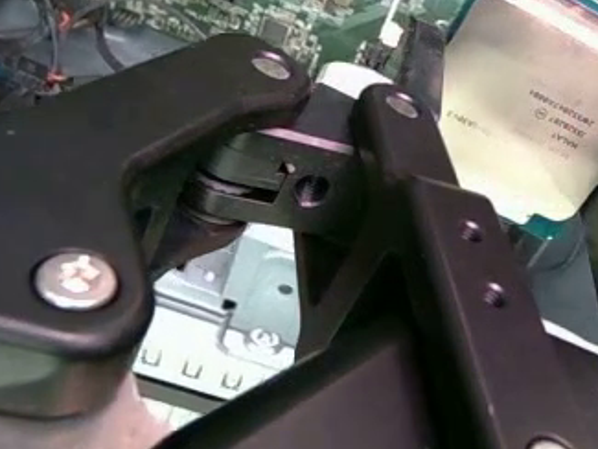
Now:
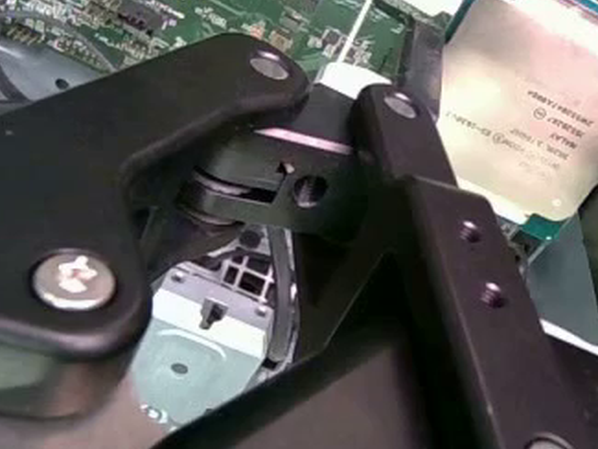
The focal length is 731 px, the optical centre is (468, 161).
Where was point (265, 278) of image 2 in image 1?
hidden
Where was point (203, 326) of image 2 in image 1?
hidden
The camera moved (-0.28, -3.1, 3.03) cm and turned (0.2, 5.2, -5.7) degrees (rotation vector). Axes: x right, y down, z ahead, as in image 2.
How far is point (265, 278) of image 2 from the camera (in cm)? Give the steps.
Same point in image 1: hidden, so can't triangulate
Estimated depth ≈ 27.9 cm
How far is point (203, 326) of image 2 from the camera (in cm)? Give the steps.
Same point in image 1: hidden, so can't triangulate
Estimated depth ≈ 25.5 cm
